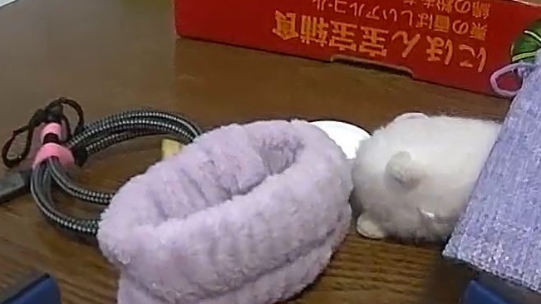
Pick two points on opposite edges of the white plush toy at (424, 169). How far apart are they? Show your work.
Physical size ≈ 5.3 cm
Edge pixels: (418, 241), (429, 114)
Size in pixels = sqrt((429 - 418)^2 + (241 - 114)^2) = 127 px
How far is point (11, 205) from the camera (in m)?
0.28
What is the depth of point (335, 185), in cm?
22.0
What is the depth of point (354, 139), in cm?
30.8
